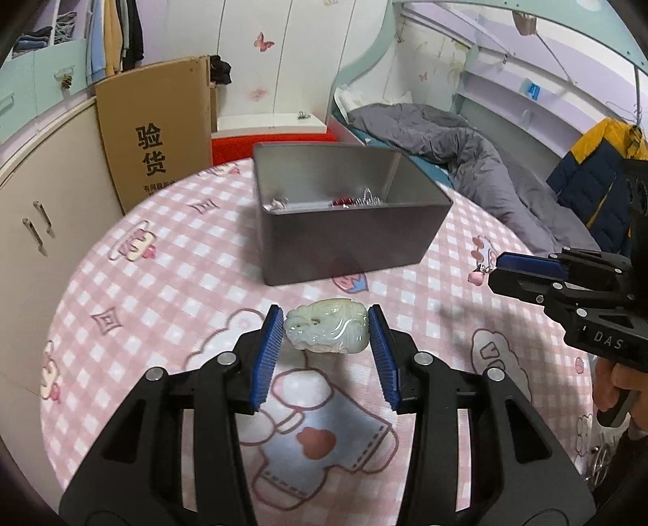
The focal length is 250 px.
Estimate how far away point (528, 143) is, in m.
1.201
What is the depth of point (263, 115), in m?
1.392
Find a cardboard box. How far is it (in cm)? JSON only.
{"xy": [154, 133], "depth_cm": 69.2}
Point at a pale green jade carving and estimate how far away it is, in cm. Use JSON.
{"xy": [327, 331], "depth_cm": 11.6}
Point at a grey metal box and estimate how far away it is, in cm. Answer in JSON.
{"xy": [344, 238], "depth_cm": 15.7}
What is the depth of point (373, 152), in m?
0.223
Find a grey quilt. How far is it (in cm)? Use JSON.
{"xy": [465, 162], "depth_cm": 97.1}
